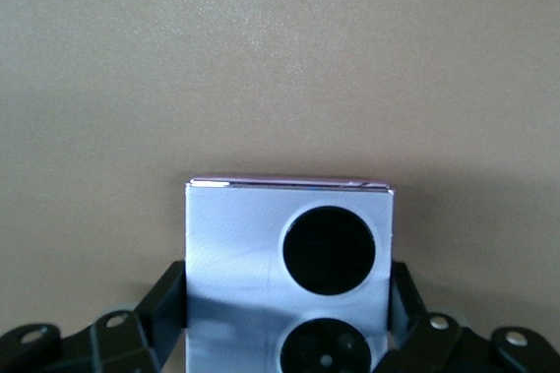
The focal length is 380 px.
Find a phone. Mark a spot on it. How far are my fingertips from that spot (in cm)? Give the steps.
Where the fingertips would meet: pixel (292, 277), depth ≈ 16.4 cm
Phone: pixel (289, 254), depth ≈ 13.2 cm
Ahead = object depth − fingertip depth = 13.2 − 16.4 = -3.2 cm
Right of the fingertips ≈ 0.1 cm
Down from the fingertips ≈ -2.0 cm
Distance = √(ahead² + right² + down²) = √((-3.2)² + 0.1² + (-2.0)²) = 3.8 cm
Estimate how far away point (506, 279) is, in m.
0.150
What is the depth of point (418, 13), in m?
0.146
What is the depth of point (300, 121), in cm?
14.9
